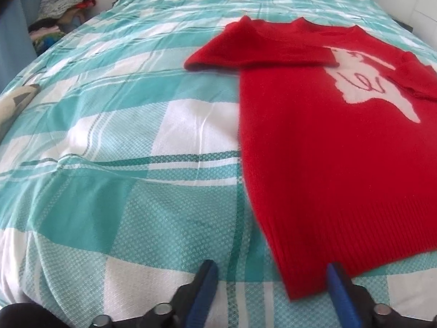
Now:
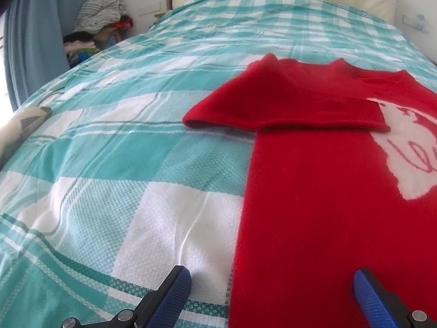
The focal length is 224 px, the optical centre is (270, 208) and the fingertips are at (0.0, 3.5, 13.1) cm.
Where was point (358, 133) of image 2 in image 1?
[314, 67]
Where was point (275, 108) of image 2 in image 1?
[251, 53]
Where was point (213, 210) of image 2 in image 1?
[219, 109]
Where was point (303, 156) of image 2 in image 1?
[275, 81]
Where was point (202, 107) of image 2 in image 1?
[200, 54]
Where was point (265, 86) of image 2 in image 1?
[243, 38]
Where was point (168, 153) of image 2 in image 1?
[178, 85]
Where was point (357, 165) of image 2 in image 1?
[312, 85]
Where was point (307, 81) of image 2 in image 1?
[273, 34]
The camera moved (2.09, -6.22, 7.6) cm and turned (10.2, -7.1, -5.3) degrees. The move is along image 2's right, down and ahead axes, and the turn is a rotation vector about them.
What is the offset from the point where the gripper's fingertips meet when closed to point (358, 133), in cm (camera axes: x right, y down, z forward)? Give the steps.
In image 1: (314, 67)
Lens distortion: too large to triangulate
Depth by eye ≈ 20.4 cm
Right of the camera ≈ 8.8 cm
Down from the camera ≈ -7.5 cm
Offset = (right, down, depth) - fingertips = (8.8, -7.5, 20.4) - (0.0, 3.5, 13.1) = (8.8, -11.0, 7.3) cm
If I closed now, would that point be between the fingertips? no
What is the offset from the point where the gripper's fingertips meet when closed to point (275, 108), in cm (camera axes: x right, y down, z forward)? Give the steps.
In image 1: (251, 53)
Lens distortion: too large to triangulate
Depth by eye ≈ 21.0 cm
Right of the camera ≈ 0.5 cm
Down from the camera ≈ -10.1 cm
Offset = (right, down, depth) - fingertips = (0.5, -10.1, 21.0) - (0.0, 3.5, 13.1) = (0.5, -13.6, 7.9) cm
If I closed now, would that point be between the fingertips? no
